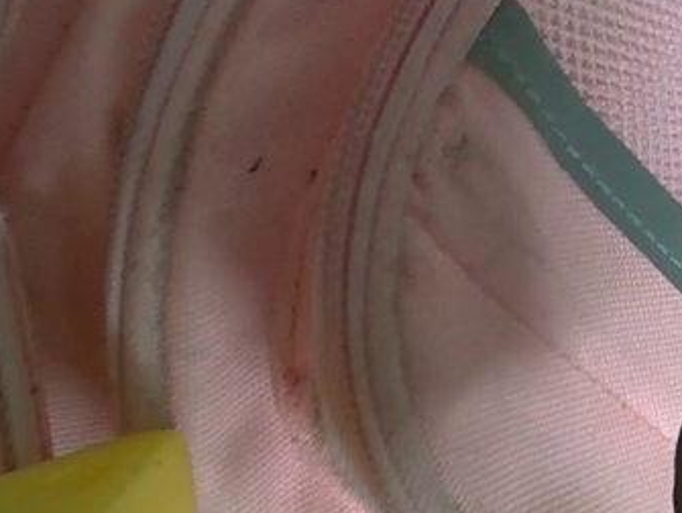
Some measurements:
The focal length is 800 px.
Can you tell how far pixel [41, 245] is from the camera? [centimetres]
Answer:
Roughly 11.2 cm
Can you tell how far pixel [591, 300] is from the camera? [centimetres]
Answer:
Roughly 11.4 cm
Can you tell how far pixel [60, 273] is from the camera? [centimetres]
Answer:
Roughly 11.2 cm
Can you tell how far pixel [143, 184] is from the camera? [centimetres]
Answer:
Roughly 10.8 cm
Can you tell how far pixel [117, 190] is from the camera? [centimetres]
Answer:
Roughly 10.9 cm
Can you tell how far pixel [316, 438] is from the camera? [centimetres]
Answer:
Roughly 11.7 cm
